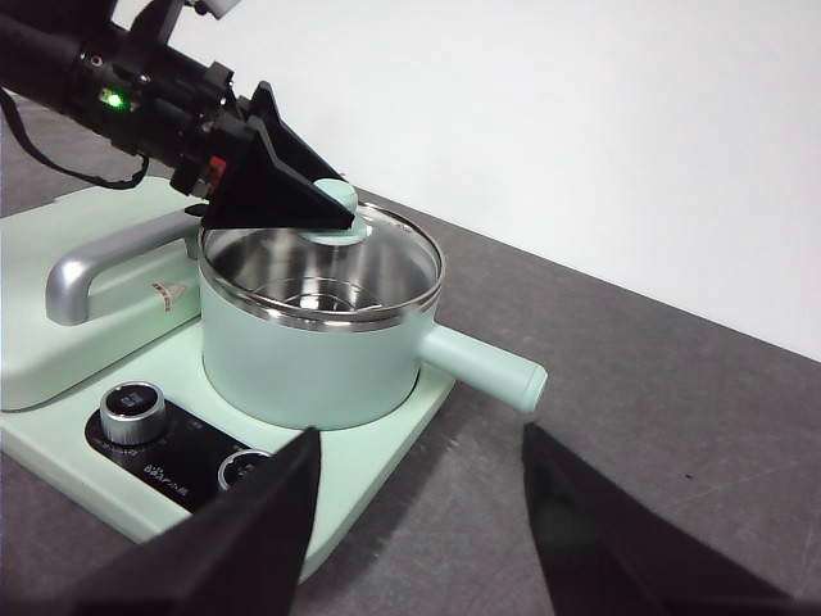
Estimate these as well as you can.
Would lining up on the mint-green steamer at column 307, row 365 mean heading right?
no
How much reach is still needed along the approach axis to get level with the mint-green steamer at column 307, row 365?
Around 19.4 cm to go.
